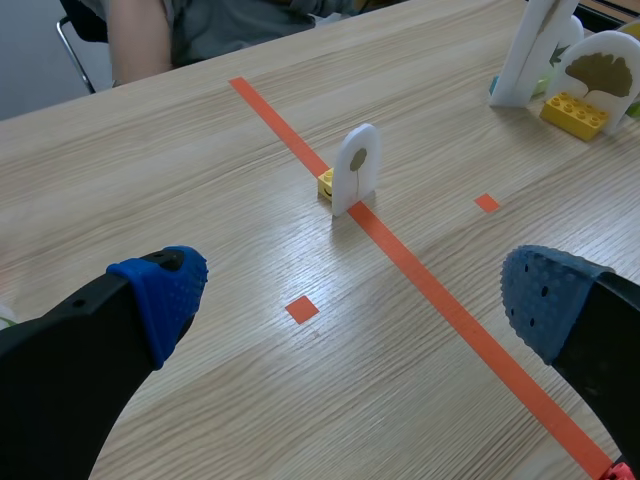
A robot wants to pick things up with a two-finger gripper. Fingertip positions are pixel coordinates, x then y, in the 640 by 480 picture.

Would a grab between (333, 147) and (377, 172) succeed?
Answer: Yes

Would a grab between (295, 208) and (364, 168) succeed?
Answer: No

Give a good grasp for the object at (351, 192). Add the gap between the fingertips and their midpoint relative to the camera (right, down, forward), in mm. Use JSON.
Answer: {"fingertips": [[319, 177], [392, 144]], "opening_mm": 77, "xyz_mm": [29, -75, 334]}

